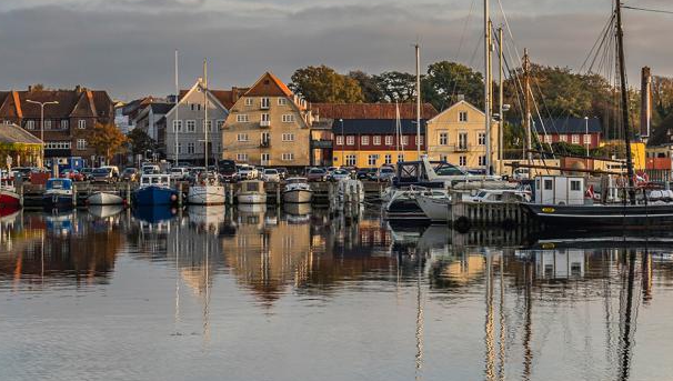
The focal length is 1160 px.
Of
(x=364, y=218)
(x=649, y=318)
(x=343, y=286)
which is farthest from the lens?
(x=364, y=218)

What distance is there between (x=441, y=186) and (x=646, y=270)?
3328cm

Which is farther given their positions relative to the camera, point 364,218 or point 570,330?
point 364,218

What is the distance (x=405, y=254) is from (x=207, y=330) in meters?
21.1

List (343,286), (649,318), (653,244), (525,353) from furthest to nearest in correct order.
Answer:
(653,244)
(343,286)
(649,318)
(525,353)

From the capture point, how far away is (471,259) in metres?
47.1

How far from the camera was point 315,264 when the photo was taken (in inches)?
1797

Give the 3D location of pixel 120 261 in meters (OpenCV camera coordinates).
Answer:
(-8.79, 2.89, 47.70)

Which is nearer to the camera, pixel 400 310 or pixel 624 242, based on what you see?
pixel 400 310

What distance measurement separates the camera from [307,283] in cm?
3917

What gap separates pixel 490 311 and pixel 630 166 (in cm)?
3038

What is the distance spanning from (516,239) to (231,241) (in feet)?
46.5

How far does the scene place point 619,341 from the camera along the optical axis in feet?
90.3

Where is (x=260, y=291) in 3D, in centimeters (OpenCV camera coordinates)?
(-241, 321, 3708)

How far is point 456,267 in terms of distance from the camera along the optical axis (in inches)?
1741

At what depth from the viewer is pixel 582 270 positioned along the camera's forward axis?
42.4 m

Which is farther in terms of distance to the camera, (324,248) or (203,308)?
(324,248)

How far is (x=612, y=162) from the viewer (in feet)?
237

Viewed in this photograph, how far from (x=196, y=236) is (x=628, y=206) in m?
22.7

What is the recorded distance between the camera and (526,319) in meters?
30.9

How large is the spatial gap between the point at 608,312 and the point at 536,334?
4565mm

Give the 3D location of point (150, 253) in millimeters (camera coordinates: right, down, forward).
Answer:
(-8176, 2782, 51500)

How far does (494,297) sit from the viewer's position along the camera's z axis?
115ft
